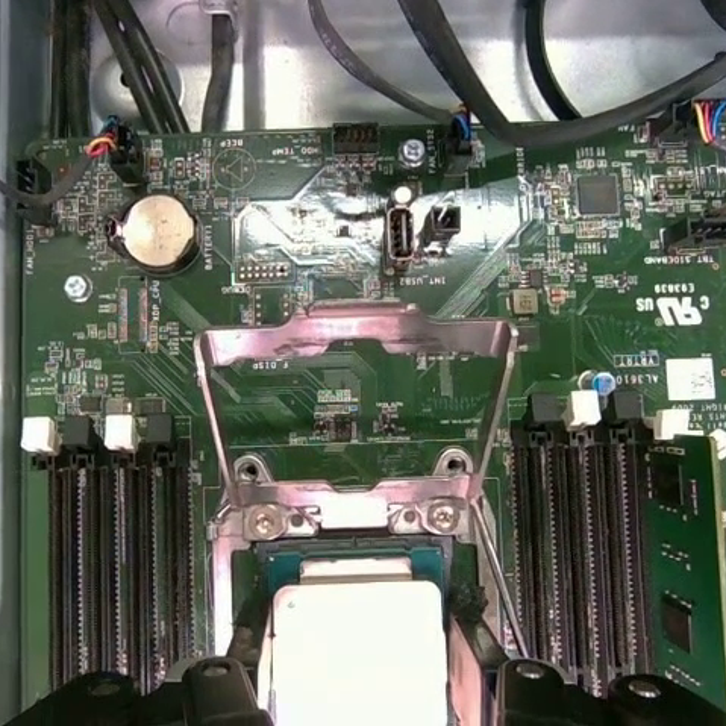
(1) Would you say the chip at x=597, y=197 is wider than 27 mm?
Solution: nope
